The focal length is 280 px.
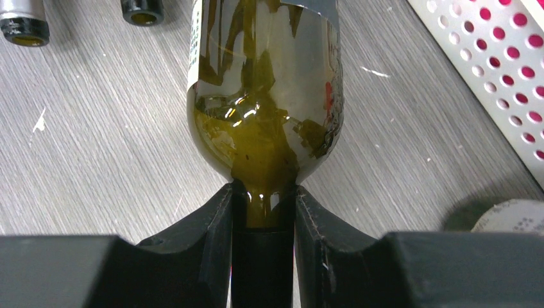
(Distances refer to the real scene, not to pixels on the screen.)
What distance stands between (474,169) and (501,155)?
24 mm

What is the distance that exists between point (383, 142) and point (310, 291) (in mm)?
168

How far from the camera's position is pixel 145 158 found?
236mm

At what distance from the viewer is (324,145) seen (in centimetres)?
12.2

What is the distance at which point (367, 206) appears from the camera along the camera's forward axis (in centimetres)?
22.4

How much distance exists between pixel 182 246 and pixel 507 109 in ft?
0.789

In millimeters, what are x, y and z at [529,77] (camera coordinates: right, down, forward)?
(161, -49, 170)

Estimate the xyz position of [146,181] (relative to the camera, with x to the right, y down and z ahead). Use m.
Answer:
(-0.103, 0.020, 0.235)

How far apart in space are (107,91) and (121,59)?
0.030 m

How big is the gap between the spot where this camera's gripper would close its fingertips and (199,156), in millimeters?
102

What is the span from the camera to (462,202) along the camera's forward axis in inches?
8.65

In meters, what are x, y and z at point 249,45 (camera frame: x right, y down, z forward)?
(-0.008, -0.044, 0.108)

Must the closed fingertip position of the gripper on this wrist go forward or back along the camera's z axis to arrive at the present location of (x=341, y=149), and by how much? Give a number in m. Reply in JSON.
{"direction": "forward", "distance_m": 0.078}

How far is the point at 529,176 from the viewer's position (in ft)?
0.715

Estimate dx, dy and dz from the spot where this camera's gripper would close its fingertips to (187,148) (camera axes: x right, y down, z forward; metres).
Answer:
(-0.066, -0.026, 0.085)

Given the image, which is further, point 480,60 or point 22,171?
point 22,171

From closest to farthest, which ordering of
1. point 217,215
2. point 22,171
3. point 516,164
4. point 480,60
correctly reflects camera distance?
point 217,215 < point 480,60 < point 516,164 < point 22,171

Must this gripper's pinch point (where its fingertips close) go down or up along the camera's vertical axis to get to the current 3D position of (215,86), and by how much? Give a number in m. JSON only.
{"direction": "up", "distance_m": 0.047}

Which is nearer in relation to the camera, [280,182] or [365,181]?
[280,182]

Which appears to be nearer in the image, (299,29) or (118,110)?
(299,29)

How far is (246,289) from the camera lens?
0.383 feet

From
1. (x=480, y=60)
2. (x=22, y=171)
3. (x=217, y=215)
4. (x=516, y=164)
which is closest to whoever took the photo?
(x=217, y=215)

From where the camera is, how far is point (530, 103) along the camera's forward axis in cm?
17.8

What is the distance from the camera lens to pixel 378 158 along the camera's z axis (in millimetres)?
225

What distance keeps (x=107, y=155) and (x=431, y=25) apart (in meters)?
0.289

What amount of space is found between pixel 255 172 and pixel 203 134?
0.090ft

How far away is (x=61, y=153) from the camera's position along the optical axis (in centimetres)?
24.0
